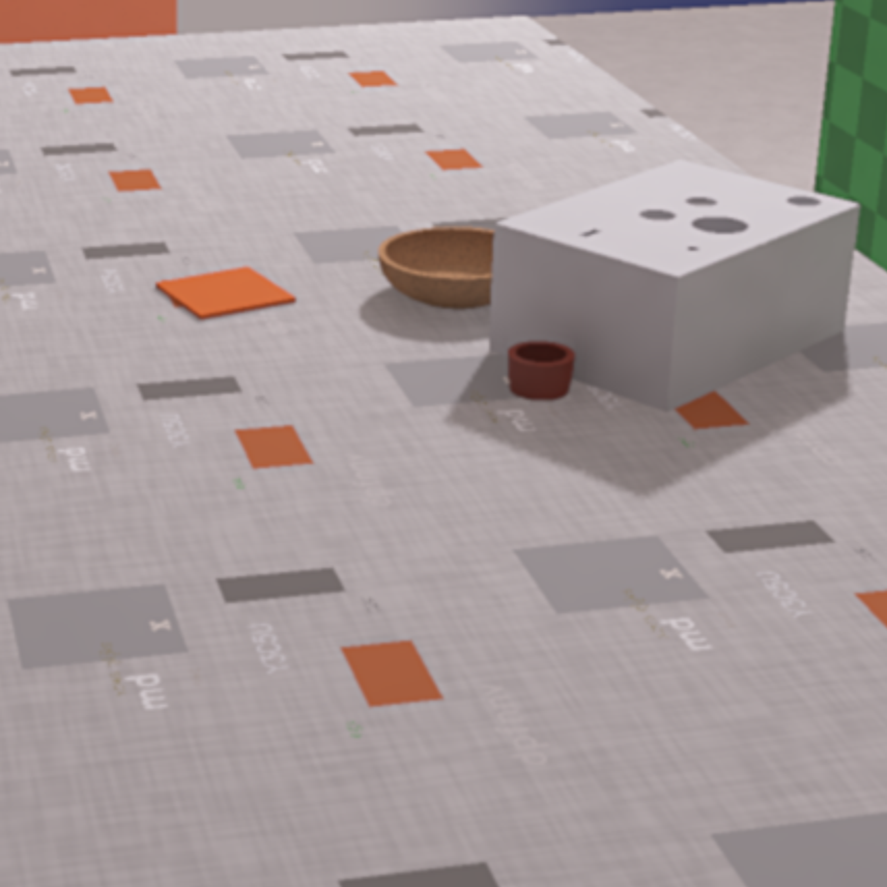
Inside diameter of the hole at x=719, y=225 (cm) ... 2.8
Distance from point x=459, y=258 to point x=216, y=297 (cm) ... 13.9
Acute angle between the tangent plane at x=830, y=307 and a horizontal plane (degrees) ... 90
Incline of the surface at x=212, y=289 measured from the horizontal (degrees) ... 0
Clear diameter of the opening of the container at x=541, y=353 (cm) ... 2.4
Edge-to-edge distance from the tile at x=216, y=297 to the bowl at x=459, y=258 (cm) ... 4.7
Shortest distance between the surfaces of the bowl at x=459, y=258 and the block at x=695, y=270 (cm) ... 2.3
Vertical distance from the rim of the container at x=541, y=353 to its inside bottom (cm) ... 1.7
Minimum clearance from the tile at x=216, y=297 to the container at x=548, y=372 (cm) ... 15.0
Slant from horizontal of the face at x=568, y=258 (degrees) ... 89
